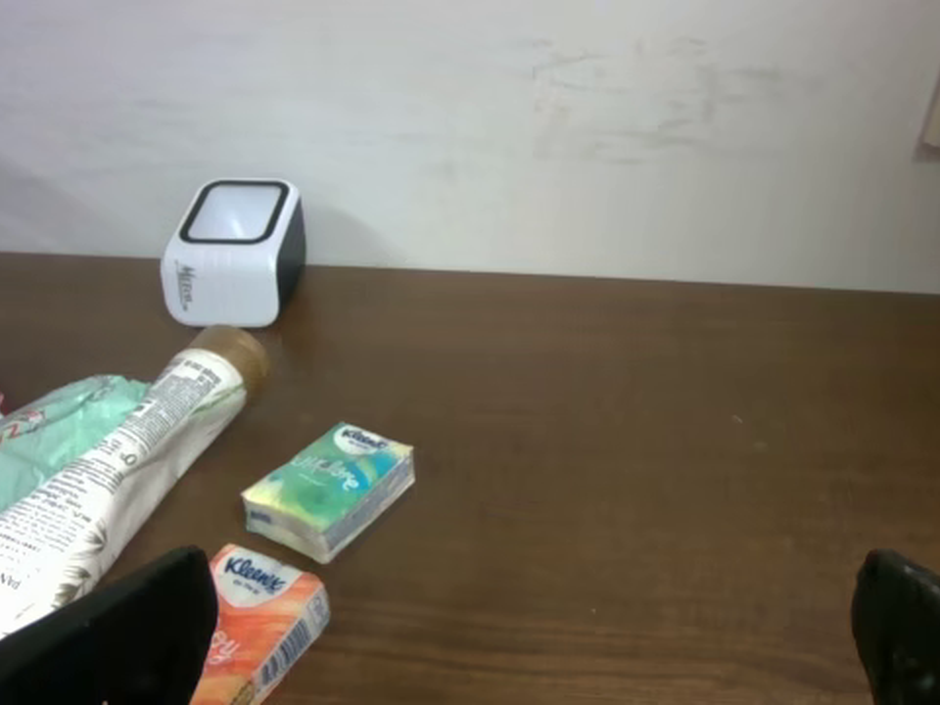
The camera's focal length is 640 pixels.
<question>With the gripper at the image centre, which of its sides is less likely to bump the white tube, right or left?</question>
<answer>Right.</answer>
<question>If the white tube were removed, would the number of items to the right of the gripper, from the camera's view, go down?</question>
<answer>No.</answer>
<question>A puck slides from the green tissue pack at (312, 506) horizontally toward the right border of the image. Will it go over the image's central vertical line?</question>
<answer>Yes.</answer>
